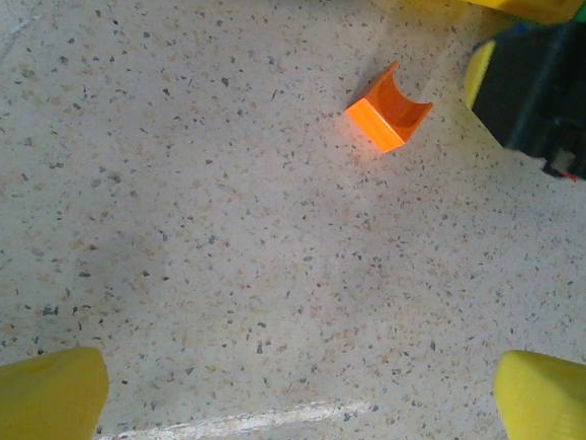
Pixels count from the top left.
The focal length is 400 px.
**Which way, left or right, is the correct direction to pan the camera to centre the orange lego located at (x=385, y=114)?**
Right

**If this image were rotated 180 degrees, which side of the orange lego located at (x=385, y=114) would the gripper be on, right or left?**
Right

